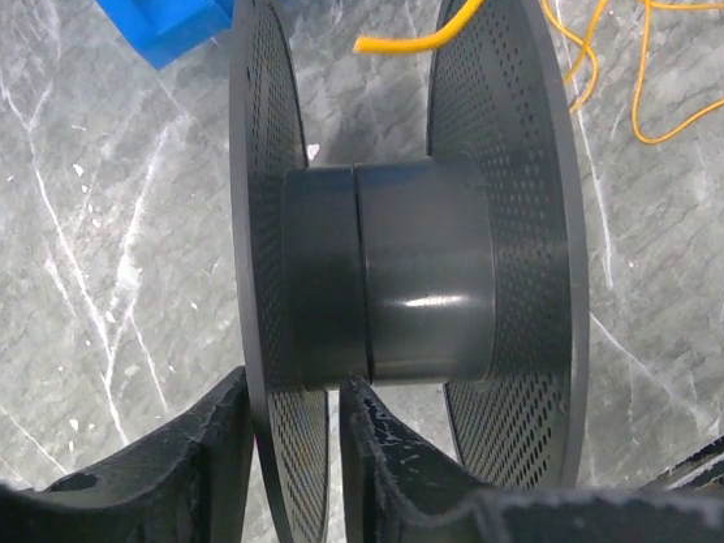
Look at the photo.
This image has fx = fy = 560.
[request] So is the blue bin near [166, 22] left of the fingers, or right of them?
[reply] Left
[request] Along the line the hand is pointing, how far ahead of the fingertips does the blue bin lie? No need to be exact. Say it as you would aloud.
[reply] Seven inches
